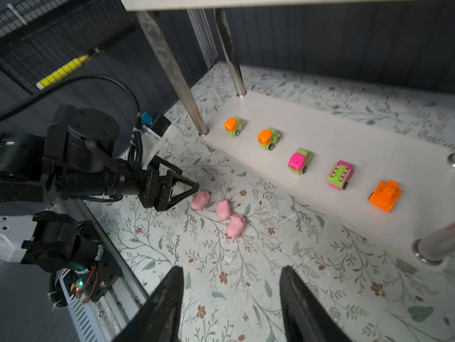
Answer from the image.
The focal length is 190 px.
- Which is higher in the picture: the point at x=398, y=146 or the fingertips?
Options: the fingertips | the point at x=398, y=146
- the point at x=398, y=146
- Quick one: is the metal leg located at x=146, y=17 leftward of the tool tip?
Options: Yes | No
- Yes
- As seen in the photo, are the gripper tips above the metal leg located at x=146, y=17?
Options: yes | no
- no
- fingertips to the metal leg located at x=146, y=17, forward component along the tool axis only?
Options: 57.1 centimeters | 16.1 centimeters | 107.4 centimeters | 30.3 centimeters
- 30.3 centimeters
